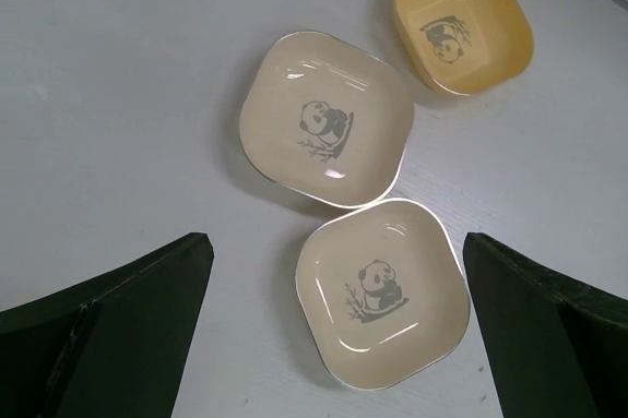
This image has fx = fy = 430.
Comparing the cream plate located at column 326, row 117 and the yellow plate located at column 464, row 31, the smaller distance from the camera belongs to the cream plate.
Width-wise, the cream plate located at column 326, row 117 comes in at 0.141 metres.
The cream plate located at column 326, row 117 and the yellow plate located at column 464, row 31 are 0.190 metres apart.
